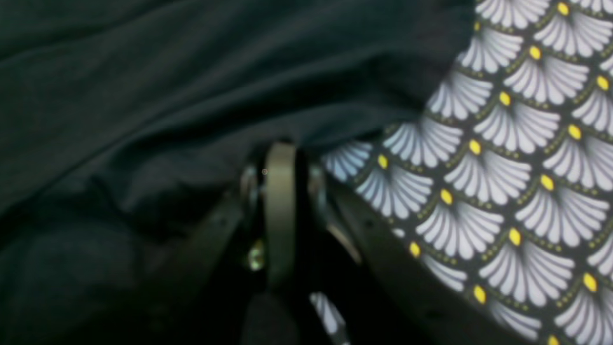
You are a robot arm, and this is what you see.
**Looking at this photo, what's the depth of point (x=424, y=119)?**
Measured from the camera, point (x=424, y=119) is 6.1 in away.

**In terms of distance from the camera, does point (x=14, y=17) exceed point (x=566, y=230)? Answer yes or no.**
yes

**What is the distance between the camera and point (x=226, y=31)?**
From the viewpoint of this photo, point (x=226, y=31) is 6.4 in away.

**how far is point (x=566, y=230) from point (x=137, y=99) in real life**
The 3D distance between point (x=137, y=99) and point (x=566, y=230) comes to 7.3 in.

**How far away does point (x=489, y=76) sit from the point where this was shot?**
The photo places point (x=489, y=76) at a depth of 6.2 in.

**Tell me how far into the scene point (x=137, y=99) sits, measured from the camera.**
Along the camera's viewing axis, point (x=137, y=99) is 6.1 in out.

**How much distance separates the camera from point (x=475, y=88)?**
The estimated depth of point (x=475, y=88) from the camera is 6.2 in.

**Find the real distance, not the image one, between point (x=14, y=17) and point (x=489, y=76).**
The Euclidean distance from point (x=14, y=17) to point (x=489, y=76) measures 9.7 in.

